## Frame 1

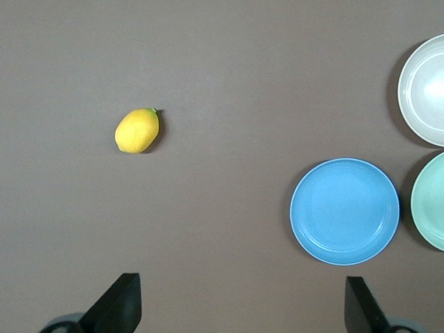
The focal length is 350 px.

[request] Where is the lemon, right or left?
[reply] Left
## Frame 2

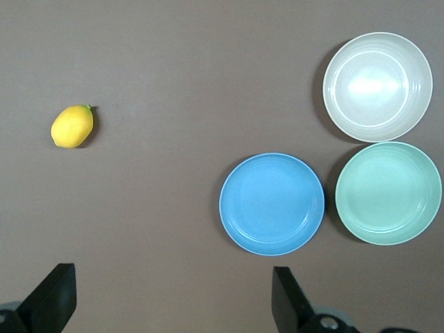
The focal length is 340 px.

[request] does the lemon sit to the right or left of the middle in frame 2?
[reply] Left
